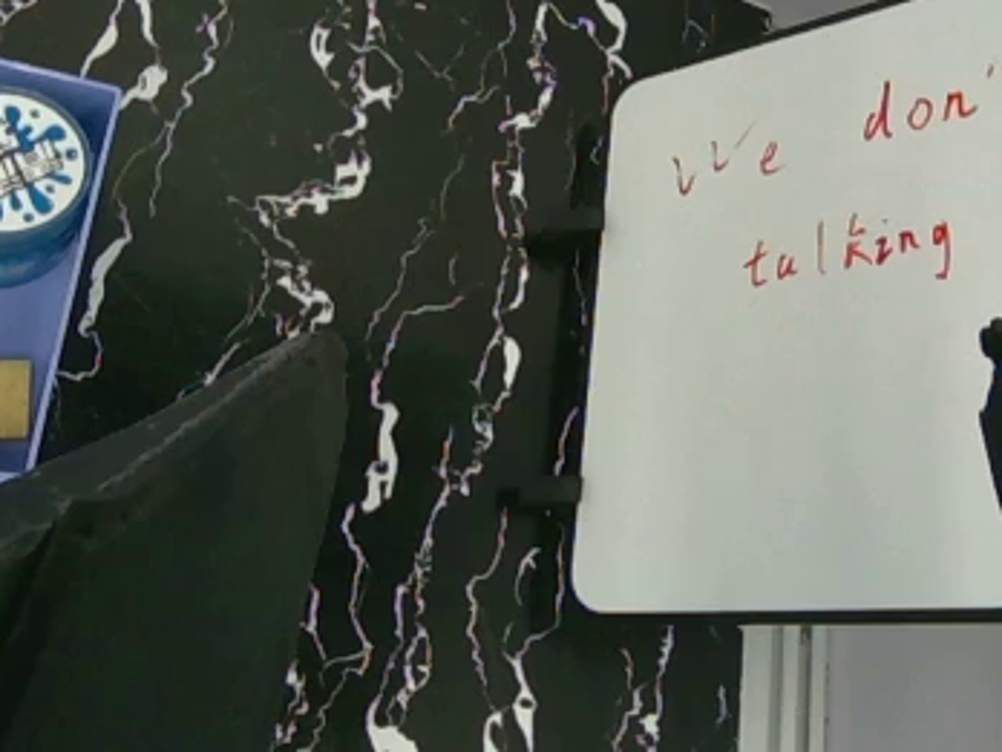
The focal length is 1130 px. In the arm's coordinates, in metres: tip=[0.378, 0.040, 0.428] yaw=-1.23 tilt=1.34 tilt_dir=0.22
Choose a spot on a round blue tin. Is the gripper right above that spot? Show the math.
Round blue tin: at (1, 162)
Spot straight below the gripper: (227, 628)
Offset right in the picture ≈ -0.119 m
Offset up in the picture ≈ 0.160 m
Picture right, in the arm's axes = (cos(yaw), sin(yaw)) = (cos(-1.23), sin(-1.23)) = (0.334, -0.942)
Picture up, in the arm's axes = (-sin(yaw), cos(yaw)) = (0.942, 0.334)
Move = offset right * picture right + offset up * picture up = -0.119 * (0.334, -0.942) + 0.160 * (0.942, 0.334) = (0.111, 0.166) m
New position = tip + move = (0.378, 0.040) + (0.111, 0.166) = (0.489, 0.206) m
Length of the move = sqrt(0.111^2 + 0.166^2) = 0.200 m
Lined up (within 0.02 m)? 0.200 >= 0.02, so no
